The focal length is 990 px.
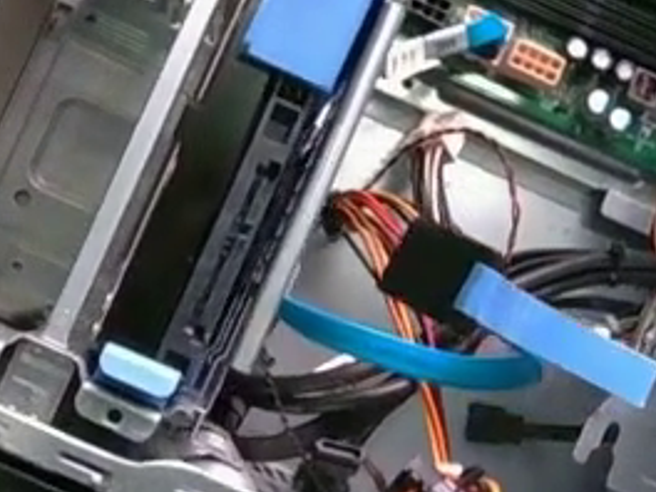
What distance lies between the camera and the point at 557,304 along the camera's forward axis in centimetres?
35.6

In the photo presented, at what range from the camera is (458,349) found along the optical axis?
304 mm

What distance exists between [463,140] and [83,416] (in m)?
0.208

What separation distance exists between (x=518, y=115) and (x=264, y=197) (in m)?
0.182

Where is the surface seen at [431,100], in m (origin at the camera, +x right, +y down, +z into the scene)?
(0.036, -0.052, 0.364)

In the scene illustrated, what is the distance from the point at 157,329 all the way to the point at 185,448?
35mm

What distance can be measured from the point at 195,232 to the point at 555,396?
20.5cm

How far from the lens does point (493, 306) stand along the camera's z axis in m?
0.154

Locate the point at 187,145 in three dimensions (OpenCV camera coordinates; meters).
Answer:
(-0.030, -0.021, 0.205)

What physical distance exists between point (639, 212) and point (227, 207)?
0.209 meters

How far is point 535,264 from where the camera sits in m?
0.324

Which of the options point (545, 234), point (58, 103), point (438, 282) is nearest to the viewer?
point (438, 282)

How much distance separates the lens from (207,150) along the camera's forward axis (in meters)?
0.205

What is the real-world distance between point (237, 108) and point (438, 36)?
0.115 m

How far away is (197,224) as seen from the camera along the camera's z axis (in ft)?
0.669

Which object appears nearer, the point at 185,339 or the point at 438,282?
the point at 438,282

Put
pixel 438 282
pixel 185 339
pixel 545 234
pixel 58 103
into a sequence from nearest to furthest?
pixel 438 282 < pixel 185 339 < pixel 58 103 < pixel 545 234

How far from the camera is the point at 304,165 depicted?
213 mm

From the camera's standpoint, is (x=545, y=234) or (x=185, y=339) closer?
(x=185, y=339)

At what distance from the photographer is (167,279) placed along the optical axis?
0.202 m

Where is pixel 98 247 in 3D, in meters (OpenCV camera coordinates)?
(-0.048, 0.000, 0.200)

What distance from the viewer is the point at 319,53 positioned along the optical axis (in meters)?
0.206

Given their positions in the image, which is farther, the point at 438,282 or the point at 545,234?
the point at 545,234
